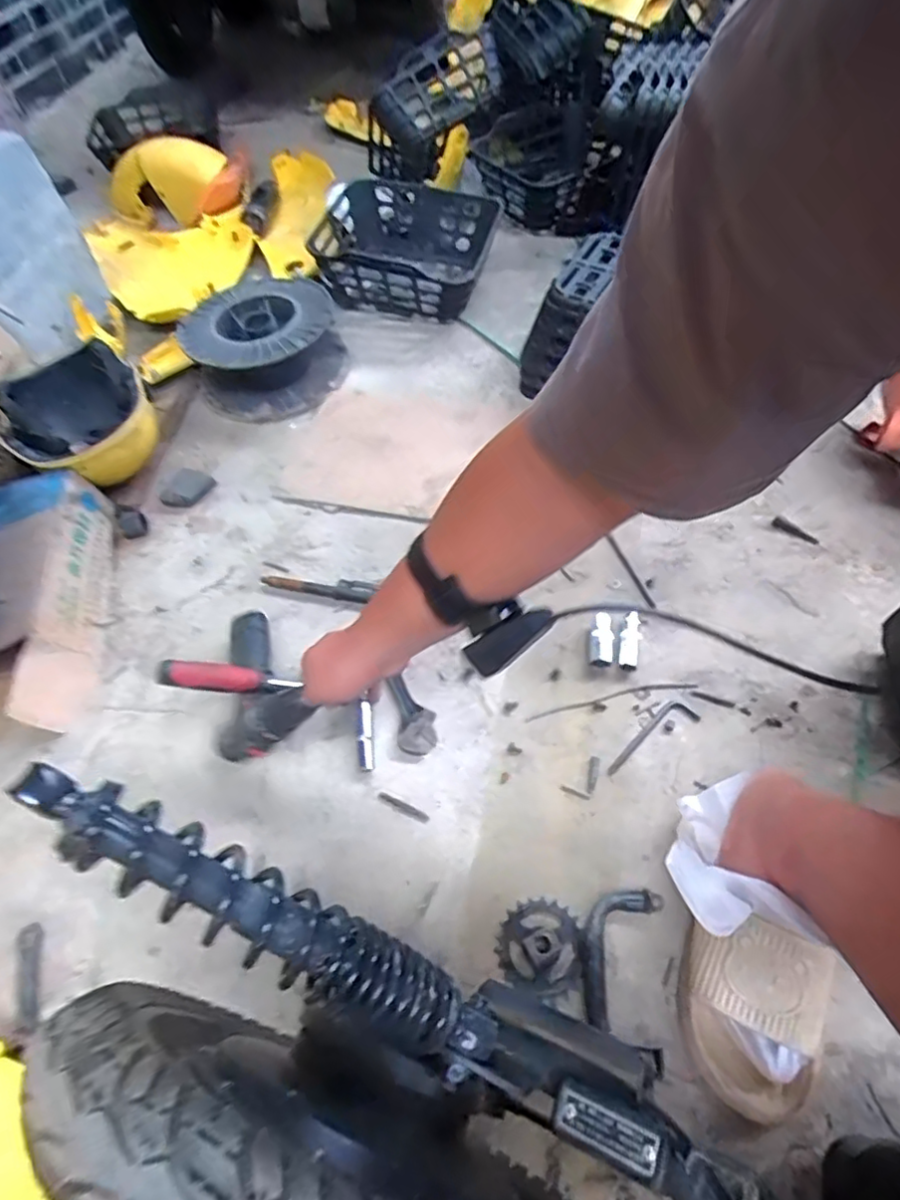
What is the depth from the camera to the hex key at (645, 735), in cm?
72.3
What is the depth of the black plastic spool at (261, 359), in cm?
105.8
